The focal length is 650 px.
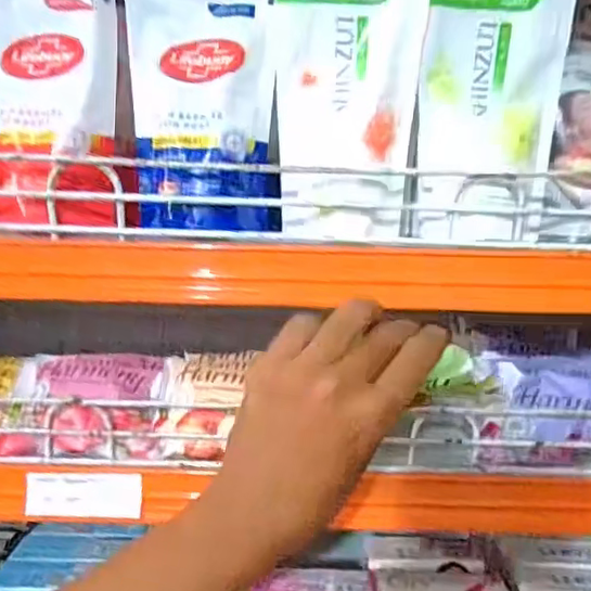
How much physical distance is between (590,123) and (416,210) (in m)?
0.14

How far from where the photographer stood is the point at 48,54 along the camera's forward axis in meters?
0.40

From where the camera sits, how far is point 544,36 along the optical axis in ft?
1.28

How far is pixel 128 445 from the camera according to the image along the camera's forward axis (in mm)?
423

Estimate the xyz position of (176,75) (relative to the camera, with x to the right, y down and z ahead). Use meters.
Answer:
(-0.070, -0.128, 0.394)

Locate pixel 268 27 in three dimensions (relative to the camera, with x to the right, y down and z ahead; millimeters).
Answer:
(-16, -156, 394)

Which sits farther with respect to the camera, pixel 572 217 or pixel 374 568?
pixel 374 568

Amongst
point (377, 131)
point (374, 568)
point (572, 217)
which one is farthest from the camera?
point (374, 568)

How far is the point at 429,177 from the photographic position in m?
0.40

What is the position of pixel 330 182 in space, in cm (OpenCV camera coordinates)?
(2.1, -6.8, 40.0)

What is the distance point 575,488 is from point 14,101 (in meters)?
0.43

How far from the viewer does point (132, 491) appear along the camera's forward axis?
41.4cm

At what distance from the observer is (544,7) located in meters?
0.39

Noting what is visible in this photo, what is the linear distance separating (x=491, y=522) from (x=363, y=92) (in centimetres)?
28.8

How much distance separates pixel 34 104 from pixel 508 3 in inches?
11.13

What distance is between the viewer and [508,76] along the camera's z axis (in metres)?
0.40

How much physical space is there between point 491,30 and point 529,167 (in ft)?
0.27

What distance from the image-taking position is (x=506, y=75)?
39.5cm

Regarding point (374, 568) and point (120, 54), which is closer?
point (120, 54)

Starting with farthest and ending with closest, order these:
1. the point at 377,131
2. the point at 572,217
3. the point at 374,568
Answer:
the point at 374,568 > the point at 572,217 > the point at 377,131

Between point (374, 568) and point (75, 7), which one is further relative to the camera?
point (374, 568)

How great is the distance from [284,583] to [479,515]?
0.14m

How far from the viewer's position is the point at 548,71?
0.40 meters
